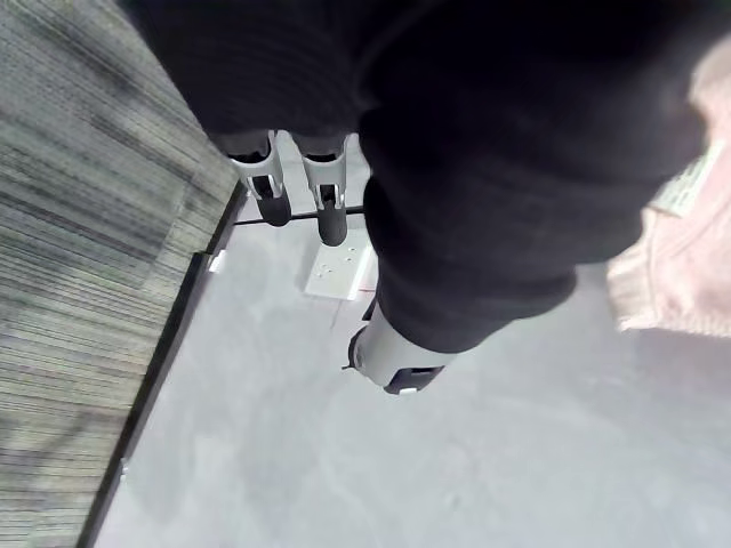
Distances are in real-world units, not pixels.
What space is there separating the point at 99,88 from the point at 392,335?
0.595 metres

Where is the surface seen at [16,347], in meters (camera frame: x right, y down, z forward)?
(-0.457, 0.080, 0.433)

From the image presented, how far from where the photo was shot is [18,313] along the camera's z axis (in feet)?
1.416

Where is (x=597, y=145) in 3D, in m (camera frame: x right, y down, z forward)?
(0.029, -0.018, 0.044)

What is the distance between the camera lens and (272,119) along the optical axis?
0.081 metres

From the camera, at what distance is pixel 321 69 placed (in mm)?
63

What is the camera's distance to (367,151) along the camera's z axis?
0.212ft

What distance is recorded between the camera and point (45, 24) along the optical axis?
409 mm

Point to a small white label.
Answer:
(696, 183)

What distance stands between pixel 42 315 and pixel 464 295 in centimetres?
59.3

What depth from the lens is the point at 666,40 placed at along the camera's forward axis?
38 millimetres

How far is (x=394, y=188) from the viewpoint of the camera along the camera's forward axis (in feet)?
0.201

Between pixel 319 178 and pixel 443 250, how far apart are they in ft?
0.345

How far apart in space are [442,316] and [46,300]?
585 millimetres

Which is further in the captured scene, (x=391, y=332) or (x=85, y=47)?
(x=85, y=47)

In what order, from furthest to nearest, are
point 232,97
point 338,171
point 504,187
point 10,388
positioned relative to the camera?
point 10,388 → point 338,171 → point 232,97 → point 504,187

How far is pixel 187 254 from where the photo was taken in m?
0.565

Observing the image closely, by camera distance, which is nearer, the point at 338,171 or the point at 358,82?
the point at 358,82
